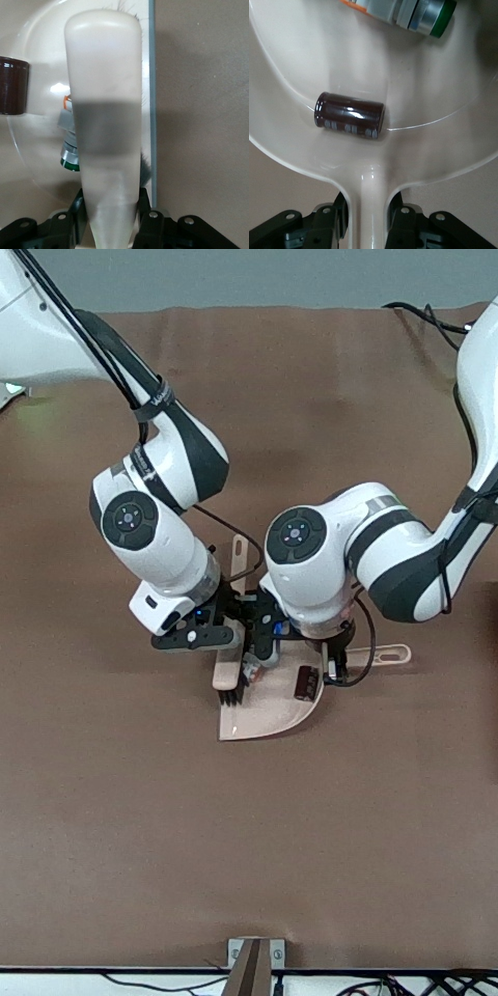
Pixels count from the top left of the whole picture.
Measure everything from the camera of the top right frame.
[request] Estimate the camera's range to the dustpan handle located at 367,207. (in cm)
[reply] 13.4 cm, roughly.
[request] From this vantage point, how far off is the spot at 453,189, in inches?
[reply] Around 7.6 in.
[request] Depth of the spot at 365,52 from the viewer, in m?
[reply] Roughly 0.169 m from the viewpoint.
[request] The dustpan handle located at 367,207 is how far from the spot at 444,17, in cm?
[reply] About 13.9 cm, straight-line.
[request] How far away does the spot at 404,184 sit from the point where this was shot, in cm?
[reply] 13.3 cm, roughly.
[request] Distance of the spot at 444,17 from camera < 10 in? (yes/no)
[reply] Yes.
